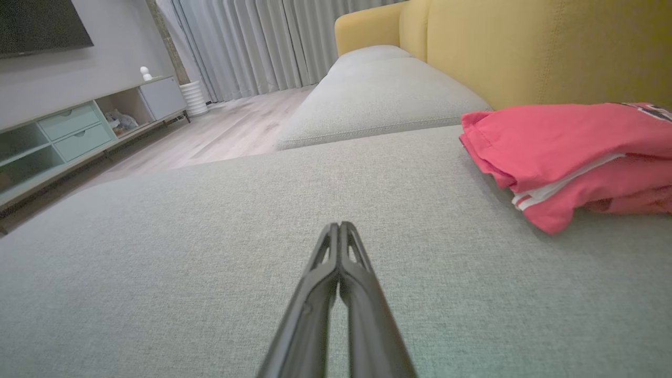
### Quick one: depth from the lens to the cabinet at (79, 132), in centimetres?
170.1

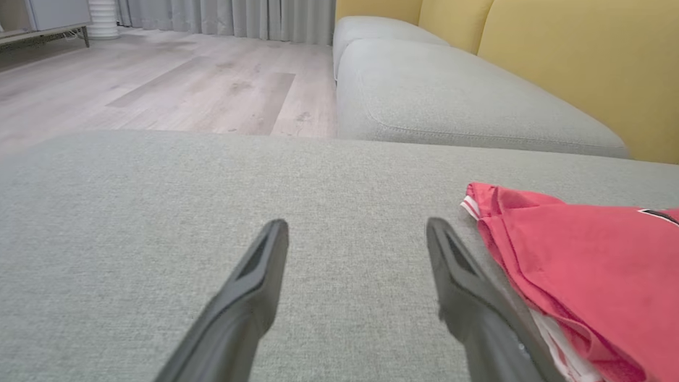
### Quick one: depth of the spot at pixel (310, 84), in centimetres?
209.1

